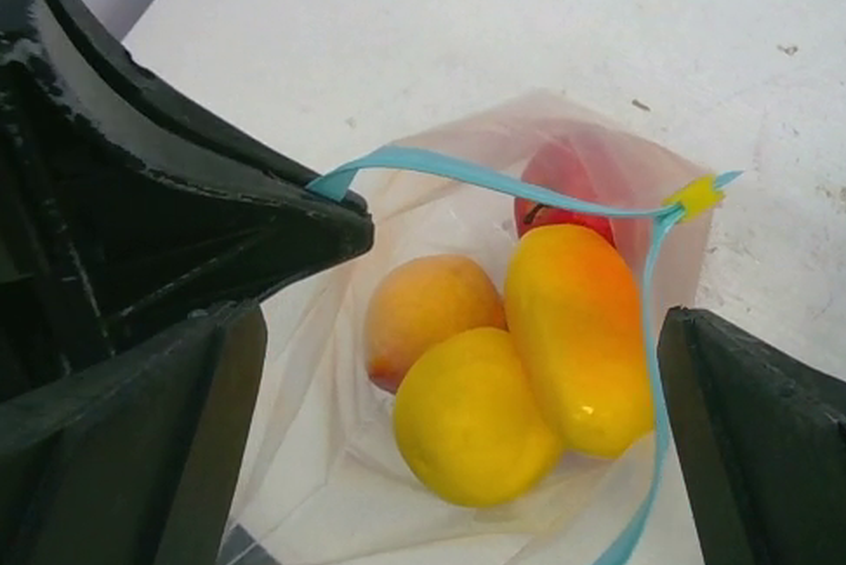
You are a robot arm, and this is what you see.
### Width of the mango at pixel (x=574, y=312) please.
Approx. 5.1 cm.

